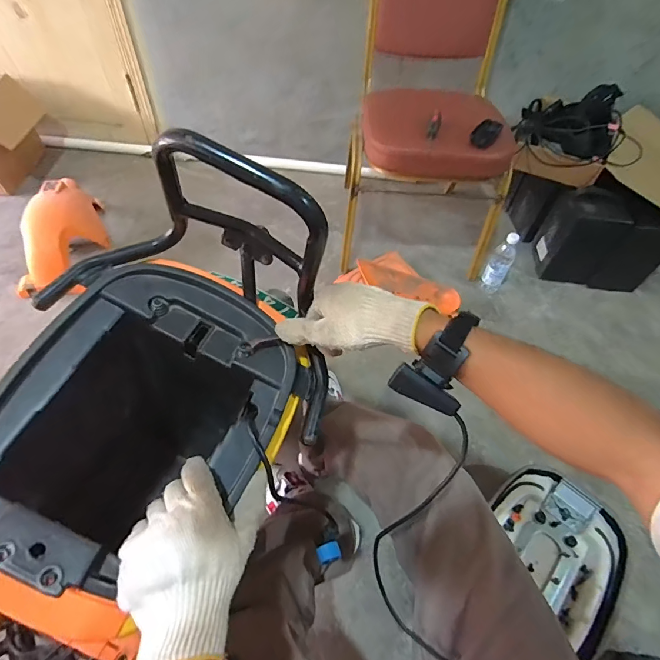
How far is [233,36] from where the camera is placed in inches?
54.21

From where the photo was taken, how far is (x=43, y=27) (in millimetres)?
1369

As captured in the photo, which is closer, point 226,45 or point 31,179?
point 226,45

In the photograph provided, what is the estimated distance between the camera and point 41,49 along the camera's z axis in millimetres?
1425

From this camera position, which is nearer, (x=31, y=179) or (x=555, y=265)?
(x=555, y=265)

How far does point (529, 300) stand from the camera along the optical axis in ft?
4.565

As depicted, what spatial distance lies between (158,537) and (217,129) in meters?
1.681

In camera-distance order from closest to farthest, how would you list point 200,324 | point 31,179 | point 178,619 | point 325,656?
point 178,619
point 200,324
point 325,656
point 31,179

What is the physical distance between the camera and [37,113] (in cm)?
152.2

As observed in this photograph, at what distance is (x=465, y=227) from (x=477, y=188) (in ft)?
0.500

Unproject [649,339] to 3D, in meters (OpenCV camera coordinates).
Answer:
(1.037, 0.030, 1.296)

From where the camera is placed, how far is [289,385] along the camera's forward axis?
1.450ft

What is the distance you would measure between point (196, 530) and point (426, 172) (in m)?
0.966

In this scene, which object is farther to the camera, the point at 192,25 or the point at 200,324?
the point at 192,25

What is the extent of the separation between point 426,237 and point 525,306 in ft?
1.509

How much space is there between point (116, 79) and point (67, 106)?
0.257 metres

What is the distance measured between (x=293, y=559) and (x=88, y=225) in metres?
1.221

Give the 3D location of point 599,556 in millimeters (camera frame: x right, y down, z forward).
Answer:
(535, 449, 793)

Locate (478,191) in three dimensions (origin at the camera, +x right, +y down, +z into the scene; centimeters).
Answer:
(58.1, -54.2, 156.3)

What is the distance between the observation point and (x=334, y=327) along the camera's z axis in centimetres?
40.1

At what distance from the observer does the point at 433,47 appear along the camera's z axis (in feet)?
4.216

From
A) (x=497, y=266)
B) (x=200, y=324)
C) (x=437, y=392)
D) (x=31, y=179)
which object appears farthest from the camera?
(x=31, y=179)

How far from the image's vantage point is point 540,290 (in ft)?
4.753
